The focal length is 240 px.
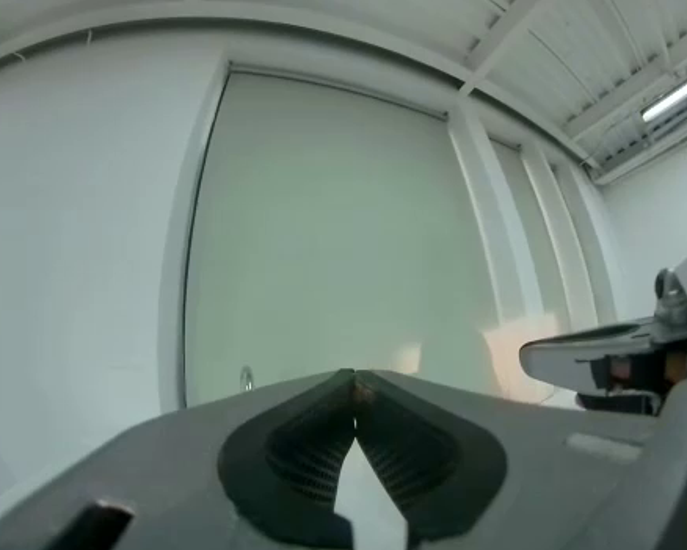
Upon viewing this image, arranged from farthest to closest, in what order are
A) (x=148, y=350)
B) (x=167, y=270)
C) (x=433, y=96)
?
(x=433, y=96), (x=167, y=270), (x=148, y=350)

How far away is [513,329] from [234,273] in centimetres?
143.7

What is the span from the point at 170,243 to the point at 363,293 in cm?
70.4

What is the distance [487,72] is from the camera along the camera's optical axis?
117.3 centimetres

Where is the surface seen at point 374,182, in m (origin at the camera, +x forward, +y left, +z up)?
(1.093, -0.148, 0.452)

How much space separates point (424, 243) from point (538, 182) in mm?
1725

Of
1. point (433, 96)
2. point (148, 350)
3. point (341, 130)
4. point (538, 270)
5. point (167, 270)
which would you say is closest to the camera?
point (148, 350)

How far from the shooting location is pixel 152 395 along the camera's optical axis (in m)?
0.513

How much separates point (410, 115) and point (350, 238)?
1054 mm

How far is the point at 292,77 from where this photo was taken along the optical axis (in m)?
1.064

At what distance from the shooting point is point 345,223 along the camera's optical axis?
0.990 metres

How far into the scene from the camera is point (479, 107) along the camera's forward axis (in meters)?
1.420

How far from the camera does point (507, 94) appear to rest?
133.5cm

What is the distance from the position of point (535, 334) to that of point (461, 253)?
2.144 ft

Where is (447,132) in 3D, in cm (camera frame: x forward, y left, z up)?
(143.8, -74.9, 102.5)

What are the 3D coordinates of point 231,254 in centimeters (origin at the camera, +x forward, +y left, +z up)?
(80.4, 40.2, 7.0)

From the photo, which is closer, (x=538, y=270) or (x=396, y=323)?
(x=396, y=323)

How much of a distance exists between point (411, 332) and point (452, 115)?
61.28 inches

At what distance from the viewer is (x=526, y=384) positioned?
110.0cm

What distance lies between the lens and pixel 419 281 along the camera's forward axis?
1060 millimetres

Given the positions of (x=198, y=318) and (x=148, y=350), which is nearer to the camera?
(x=148, y=350)

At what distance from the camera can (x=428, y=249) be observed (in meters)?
1.122

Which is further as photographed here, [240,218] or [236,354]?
[240,218]
